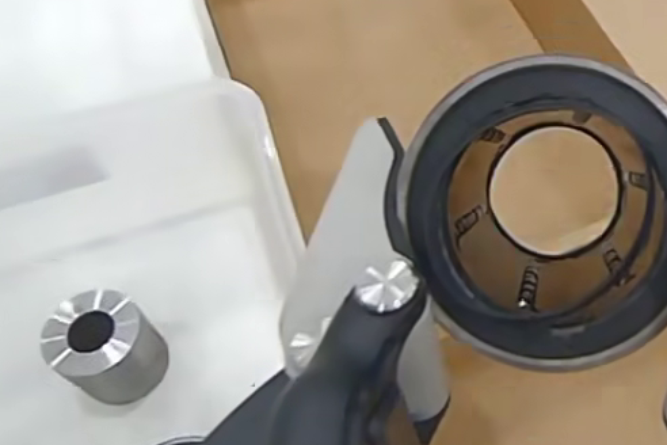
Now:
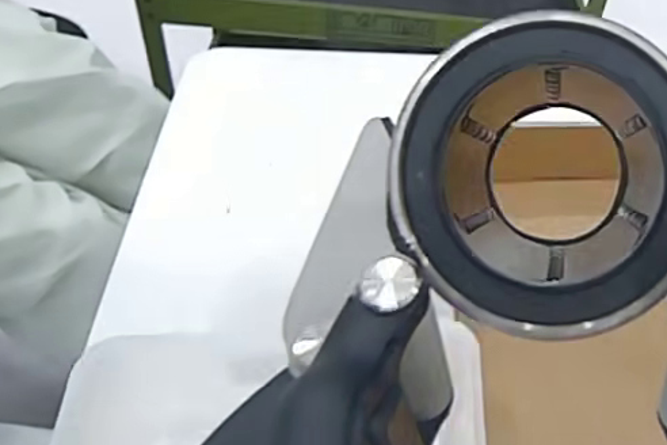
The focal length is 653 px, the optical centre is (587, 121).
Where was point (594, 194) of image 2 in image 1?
out of view
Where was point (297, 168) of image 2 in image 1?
out of view
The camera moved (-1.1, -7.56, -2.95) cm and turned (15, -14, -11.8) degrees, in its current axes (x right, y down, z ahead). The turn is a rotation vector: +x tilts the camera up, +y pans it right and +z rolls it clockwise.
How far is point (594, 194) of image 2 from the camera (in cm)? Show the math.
In image 1: out of view, so can't triangulate
Estimated depth ≈ 57.8 cm
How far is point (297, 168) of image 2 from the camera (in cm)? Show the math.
In image 1: out of view, so can't triangulate
Estimated depth ≈ 53.8 cm
